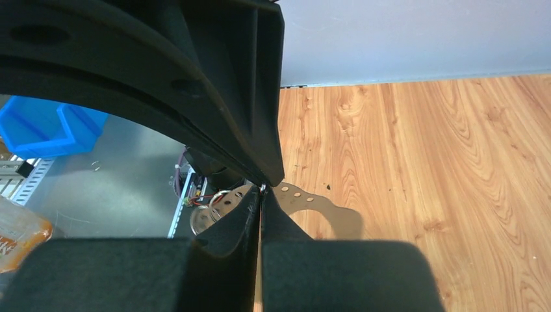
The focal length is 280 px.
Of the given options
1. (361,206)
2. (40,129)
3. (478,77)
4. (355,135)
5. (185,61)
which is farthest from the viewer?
(40,129)

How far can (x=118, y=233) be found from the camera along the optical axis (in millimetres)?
485

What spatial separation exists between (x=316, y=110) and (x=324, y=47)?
0.152 metres

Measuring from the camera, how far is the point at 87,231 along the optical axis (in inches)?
19.64

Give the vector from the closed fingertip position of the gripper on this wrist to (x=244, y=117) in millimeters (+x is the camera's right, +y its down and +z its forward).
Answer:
(-5, -34, -39)

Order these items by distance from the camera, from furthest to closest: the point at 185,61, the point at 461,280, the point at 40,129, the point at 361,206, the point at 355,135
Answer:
1. the point at 40,129
2. the point at 355,135
3. the point at 361,206
4. the point at 461,280
5. the point at 185,61

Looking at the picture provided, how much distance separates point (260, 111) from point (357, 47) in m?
0.565

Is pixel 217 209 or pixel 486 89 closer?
pixel 217 209

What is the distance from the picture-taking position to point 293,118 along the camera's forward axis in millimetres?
583

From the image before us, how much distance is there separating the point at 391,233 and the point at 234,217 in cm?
38.0

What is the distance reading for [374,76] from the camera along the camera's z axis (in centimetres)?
65.9

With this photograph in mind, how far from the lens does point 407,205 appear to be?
434 mm

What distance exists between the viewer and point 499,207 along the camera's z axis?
408 millimetres

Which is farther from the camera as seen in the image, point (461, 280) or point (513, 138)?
point (513, 138)

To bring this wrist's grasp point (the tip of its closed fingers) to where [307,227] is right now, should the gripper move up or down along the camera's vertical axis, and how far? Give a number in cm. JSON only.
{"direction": "down", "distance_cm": 9.6}

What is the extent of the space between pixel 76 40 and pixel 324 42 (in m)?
0.623

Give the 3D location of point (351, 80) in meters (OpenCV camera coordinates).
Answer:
(0.192, -0.179, 0.679)

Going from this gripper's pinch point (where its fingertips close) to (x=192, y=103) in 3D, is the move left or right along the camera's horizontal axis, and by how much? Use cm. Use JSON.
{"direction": "left", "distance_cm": 1.7}

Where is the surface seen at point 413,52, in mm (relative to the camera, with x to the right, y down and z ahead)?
(306, -221, 604)

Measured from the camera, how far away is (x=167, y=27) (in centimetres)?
6.4

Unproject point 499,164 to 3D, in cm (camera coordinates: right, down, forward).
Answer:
(36.8, 1.6, 44.9)

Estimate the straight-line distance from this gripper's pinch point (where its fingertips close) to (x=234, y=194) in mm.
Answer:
344

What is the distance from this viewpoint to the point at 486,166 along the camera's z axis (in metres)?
0.449

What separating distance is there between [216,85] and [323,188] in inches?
15.82

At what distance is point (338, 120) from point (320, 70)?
17.2cm

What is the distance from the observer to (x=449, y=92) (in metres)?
0.555

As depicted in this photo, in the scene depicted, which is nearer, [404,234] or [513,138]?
[404,234]
